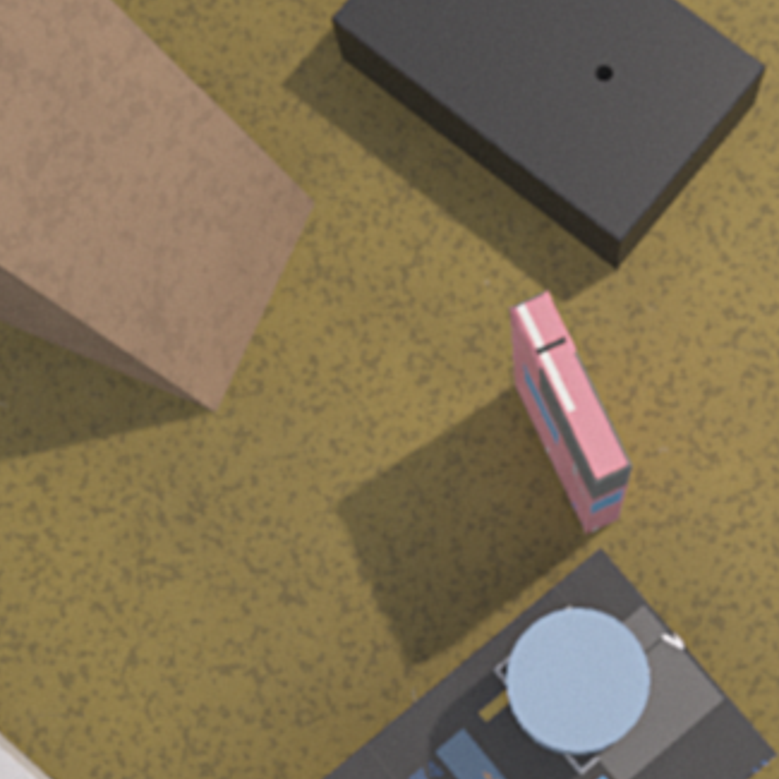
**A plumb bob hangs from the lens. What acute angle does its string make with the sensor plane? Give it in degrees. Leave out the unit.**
75

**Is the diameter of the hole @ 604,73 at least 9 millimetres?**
No

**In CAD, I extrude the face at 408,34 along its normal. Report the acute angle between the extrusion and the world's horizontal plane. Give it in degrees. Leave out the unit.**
90

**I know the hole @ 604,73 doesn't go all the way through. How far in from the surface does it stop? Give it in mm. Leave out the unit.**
5

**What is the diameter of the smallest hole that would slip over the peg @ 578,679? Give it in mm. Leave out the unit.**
30

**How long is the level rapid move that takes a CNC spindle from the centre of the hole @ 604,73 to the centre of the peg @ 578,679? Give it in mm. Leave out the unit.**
146

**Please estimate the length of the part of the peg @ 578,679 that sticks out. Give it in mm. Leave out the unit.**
29

